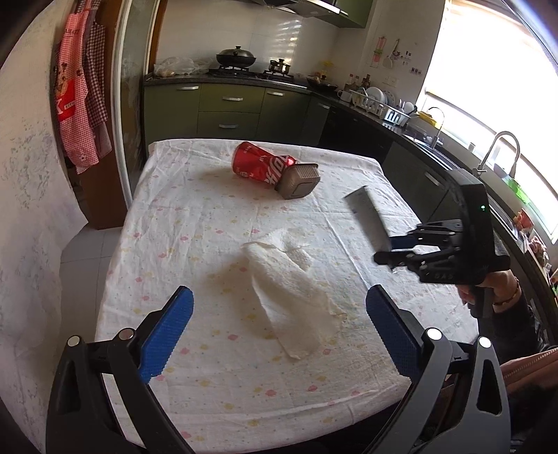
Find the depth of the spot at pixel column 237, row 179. about 15.2 in
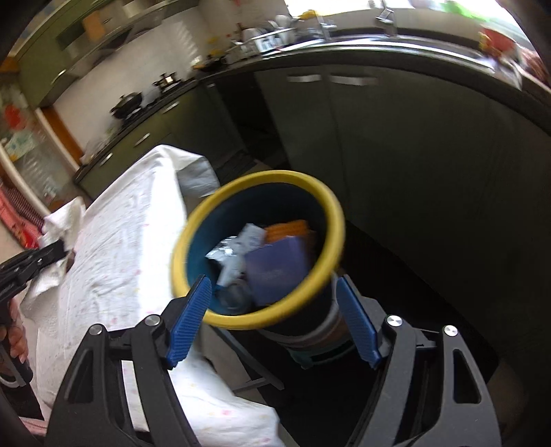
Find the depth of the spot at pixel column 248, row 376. about 27.9 in
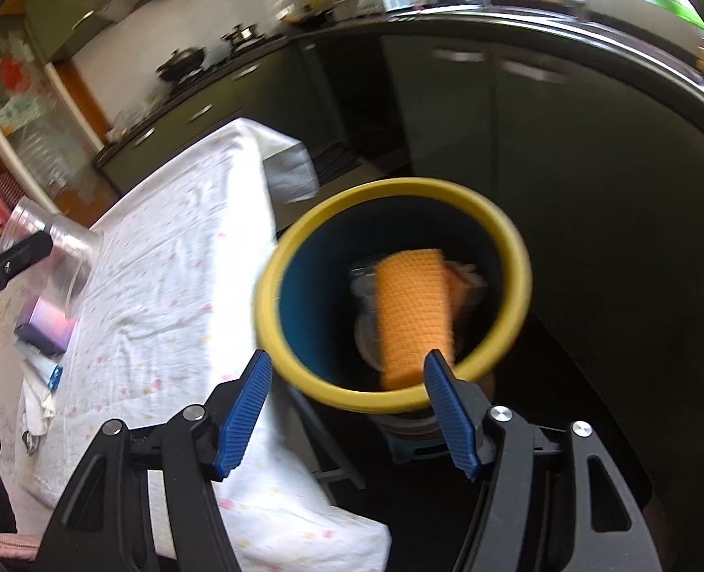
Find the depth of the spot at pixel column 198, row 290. about 8.9 in
